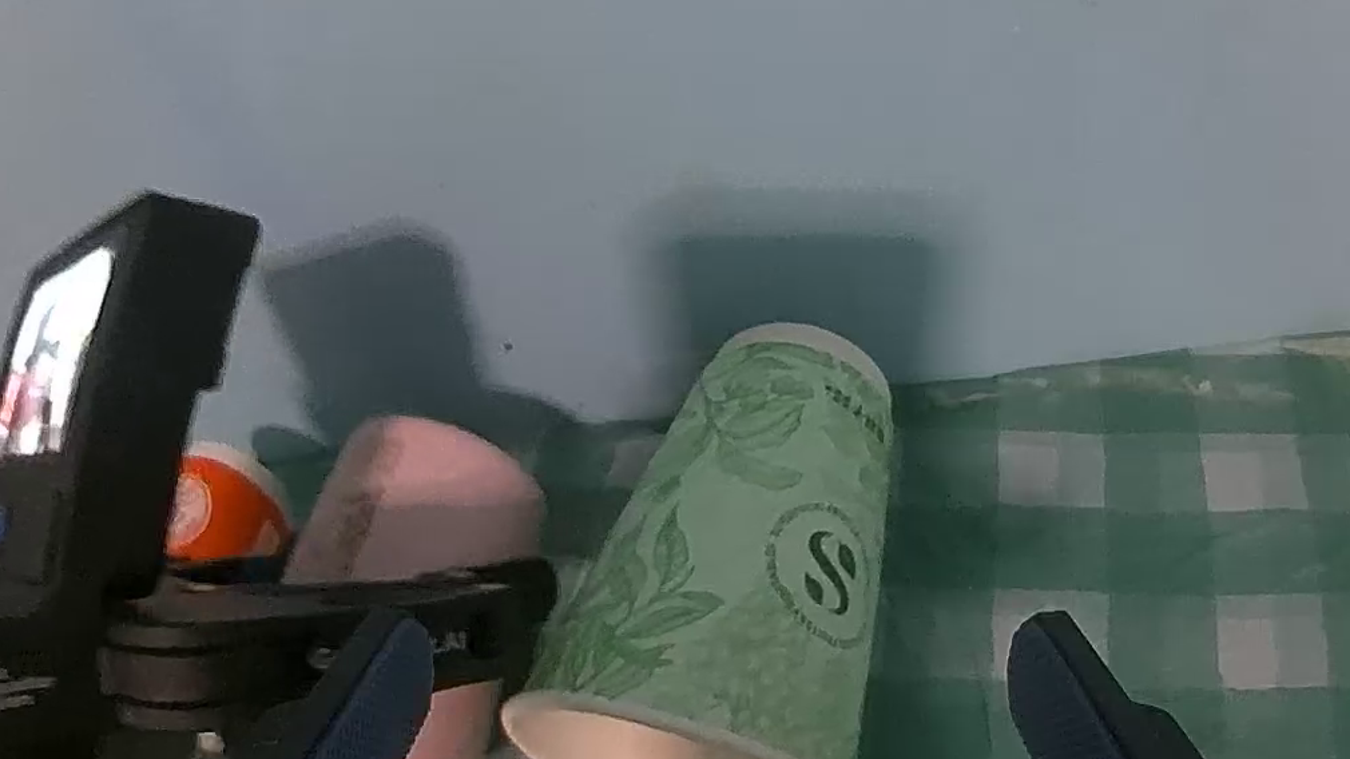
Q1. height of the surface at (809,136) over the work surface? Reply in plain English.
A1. The surface at (809,136) is 10.7 cm above the work surface.

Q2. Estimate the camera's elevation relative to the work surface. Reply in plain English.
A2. The lens's height over the work surface is 22.6 cm.

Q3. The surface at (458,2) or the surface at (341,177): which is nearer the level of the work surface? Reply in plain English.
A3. The one that's lower is the surface at (341,177).

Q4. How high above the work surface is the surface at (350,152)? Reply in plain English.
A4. Relative to the work surface, the height of the surface at (350,152) is 13.8 cm.

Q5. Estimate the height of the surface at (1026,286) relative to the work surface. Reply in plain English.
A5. Measured up from the work surface, the surface at (1026,286) is at 4.2 cm.

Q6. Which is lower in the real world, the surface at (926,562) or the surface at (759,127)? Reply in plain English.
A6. Of the surface at (926,562) and the surface at (759,127), the surface at (926,562) is lower.

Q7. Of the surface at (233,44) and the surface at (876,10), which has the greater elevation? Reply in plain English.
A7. The one that's higher is the surface at (233,44).

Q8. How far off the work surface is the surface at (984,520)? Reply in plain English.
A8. Measured up from the work surface, the surface at (984,520) is at 0.0 cm.

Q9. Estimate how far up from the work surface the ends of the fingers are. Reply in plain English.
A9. To bring its tips level with the work surface, the hand must descend 10.9 cm.

